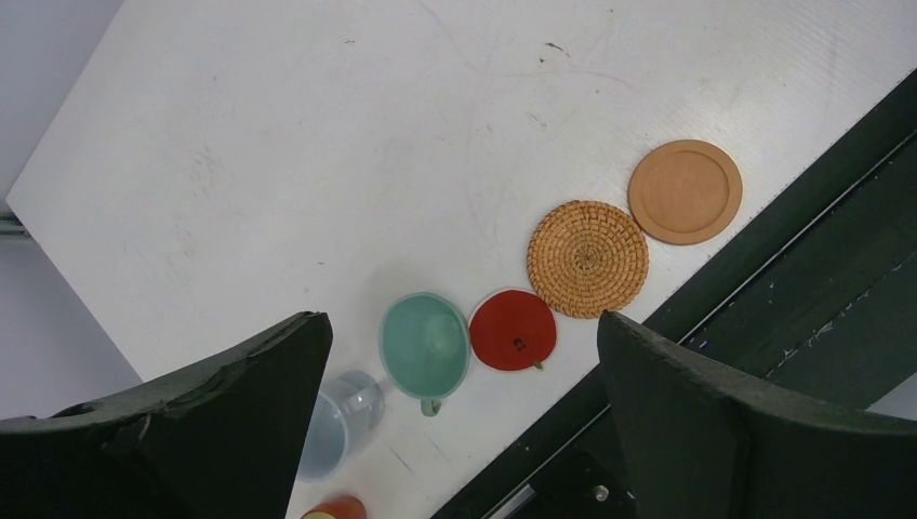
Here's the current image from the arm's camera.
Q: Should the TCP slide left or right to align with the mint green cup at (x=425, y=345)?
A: left
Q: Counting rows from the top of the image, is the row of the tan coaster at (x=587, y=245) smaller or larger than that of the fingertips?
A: smaller
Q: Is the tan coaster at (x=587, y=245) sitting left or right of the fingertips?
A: right
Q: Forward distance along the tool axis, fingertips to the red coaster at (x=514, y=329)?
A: 6.3 inches
